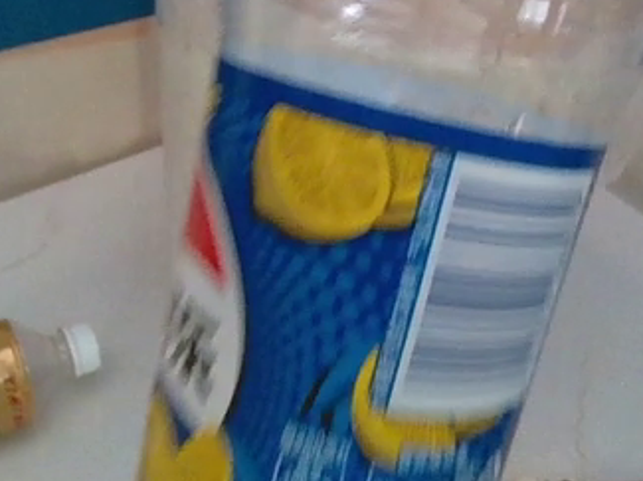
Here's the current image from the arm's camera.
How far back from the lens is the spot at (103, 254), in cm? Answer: 58.9 centimetres
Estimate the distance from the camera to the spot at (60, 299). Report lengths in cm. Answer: 55.2 centimetres
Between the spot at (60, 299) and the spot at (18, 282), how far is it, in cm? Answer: 3.4 centimetres
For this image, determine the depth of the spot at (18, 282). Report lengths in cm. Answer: 55.6 centimetres
